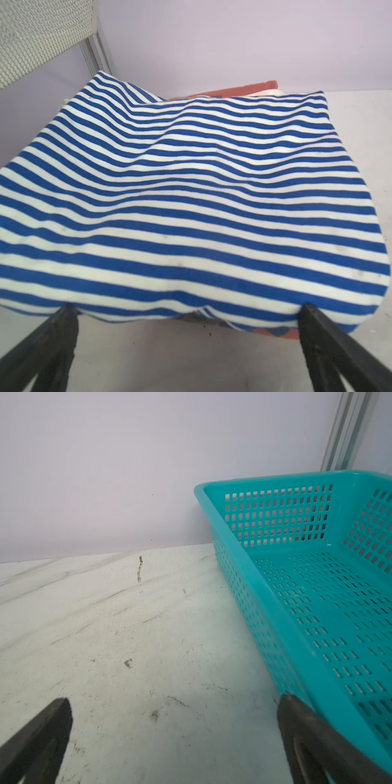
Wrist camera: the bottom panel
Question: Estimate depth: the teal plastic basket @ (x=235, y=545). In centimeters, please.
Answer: 17.6

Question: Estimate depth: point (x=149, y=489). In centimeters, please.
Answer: 36.3

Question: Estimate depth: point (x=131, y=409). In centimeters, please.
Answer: 29.8

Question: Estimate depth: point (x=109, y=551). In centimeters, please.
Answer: 41.1

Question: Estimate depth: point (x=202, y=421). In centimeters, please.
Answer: 32.4

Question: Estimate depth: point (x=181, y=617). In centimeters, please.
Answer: 26.8

